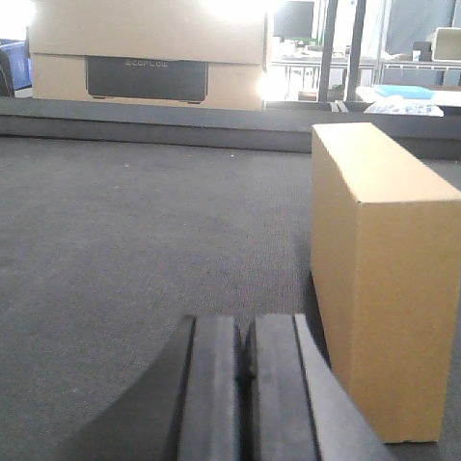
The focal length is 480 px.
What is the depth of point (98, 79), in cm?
99.1
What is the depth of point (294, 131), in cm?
94.3
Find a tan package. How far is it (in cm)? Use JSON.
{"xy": [391, 222], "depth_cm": 24.3}
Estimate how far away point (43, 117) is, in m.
0.98
